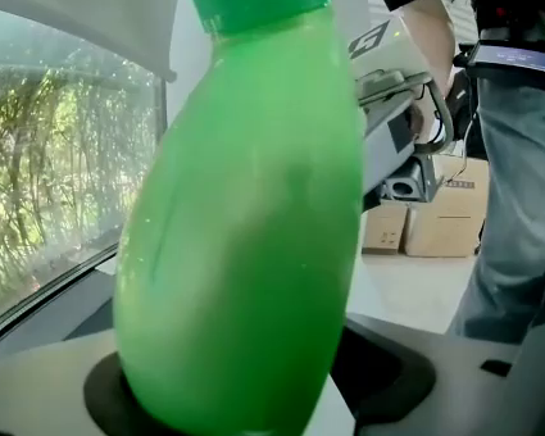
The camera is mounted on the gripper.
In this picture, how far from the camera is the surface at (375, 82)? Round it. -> 5 in.
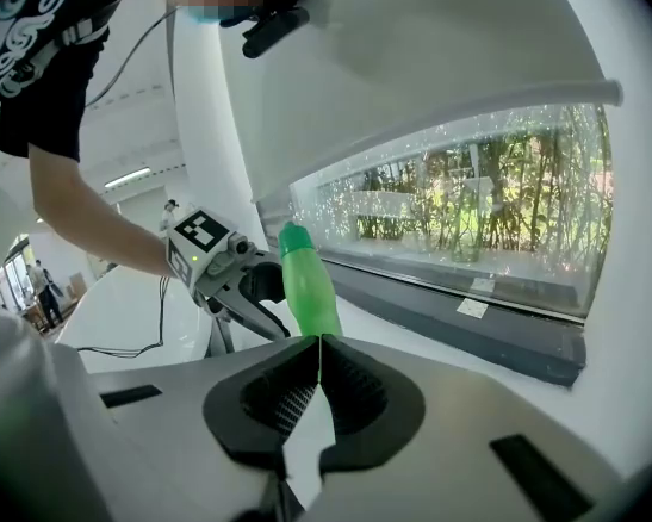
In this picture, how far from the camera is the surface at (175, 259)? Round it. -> 7 in.
